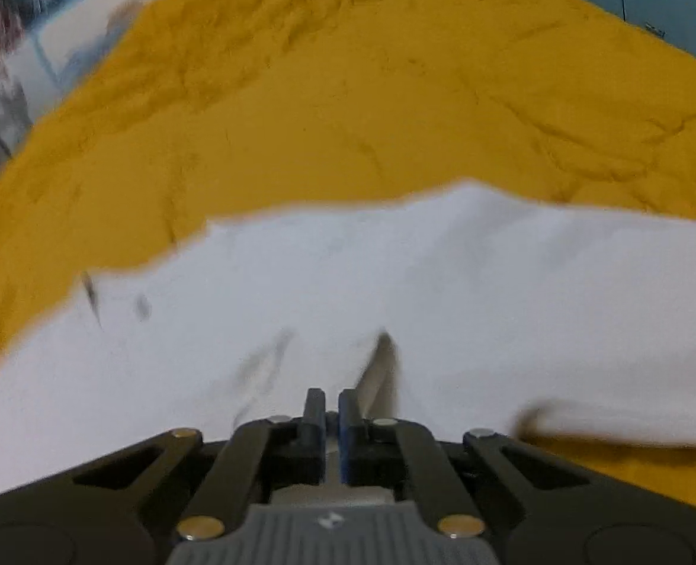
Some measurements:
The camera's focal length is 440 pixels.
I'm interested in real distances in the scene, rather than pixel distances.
Quick check: how far is the spot at [645, 170] from the spot at [299, 58]?

613 mm

how far away is the spot at [645, 170] from the camera in this shot

274 mm

I need to know: is the spot at [299, 58] nearer the camera than the spot at [106, 396] is? Yes or no?

No

Range to the spot at [433, 106]?

425 mm

Which object lies further away from the lens, the spot at [184, 292] or the spot at [378, 3]?

The spot at [378, 3]

Please determine how far apart the spot at [106, 396] and the spot at [23, 270] are.

422 mm

